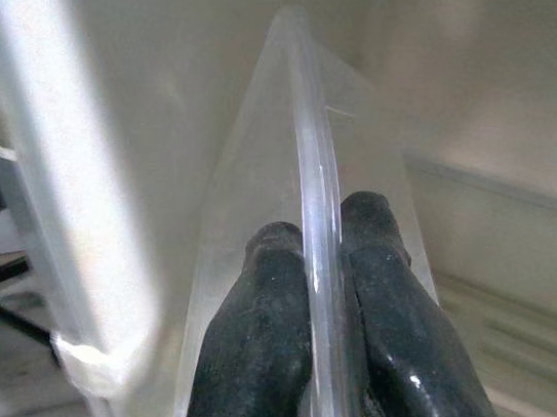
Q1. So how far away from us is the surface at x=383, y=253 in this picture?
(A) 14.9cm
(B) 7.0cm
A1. (B) 7.0cm

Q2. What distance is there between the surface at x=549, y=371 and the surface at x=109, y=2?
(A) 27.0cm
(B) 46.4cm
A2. (B) 46.4cm

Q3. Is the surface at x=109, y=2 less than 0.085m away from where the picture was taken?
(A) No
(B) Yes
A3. (A) No

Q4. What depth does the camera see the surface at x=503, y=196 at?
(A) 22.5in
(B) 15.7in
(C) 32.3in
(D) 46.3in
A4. (B) 15.7in

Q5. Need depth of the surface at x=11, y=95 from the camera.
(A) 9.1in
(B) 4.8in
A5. (B) 4.8in

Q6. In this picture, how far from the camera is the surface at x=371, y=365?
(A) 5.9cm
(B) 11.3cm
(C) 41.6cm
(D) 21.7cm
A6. (A) 5.9cm

